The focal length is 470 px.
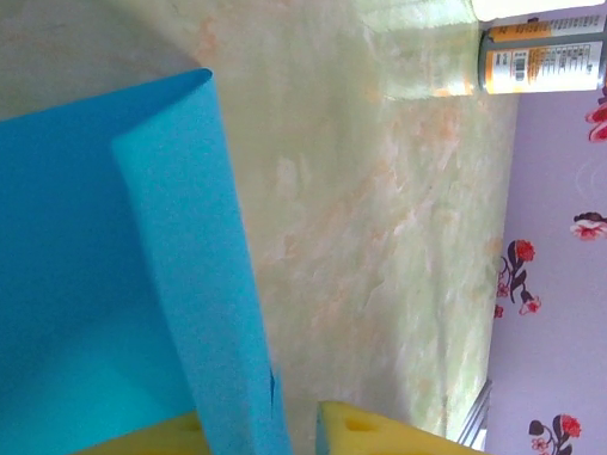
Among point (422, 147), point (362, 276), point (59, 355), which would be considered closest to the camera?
point (59, 355)

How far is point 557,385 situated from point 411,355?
1.392 ft

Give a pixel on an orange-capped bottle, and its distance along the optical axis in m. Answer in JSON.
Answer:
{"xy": [549, 51], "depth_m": 0.372}

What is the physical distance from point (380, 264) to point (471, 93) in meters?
0.207

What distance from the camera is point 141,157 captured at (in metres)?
0.107

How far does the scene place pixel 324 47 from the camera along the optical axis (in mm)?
185

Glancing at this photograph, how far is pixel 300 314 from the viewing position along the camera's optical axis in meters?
0.191

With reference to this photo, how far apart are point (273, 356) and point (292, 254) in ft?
0.129

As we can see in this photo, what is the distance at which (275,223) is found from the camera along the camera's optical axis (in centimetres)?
16.9

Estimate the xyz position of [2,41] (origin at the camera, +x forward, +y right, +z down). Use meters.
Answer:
(0.085, -0.056, -0.035)

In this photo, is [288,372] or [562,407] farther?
[562,407]

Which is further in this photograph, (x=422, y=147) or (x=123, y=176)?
(x=422, y=147)

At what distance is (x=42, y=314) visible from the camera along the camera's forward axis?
90mm

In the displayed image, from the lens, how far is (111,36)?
10.5cm

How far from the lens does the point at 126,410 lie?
0.109m

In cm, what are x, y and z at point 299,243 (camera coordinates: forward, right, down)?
(18.5, -0.2, 0.6)

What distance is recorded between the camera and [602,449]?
61.7cm

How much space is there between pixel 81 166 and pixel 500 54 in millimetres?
379
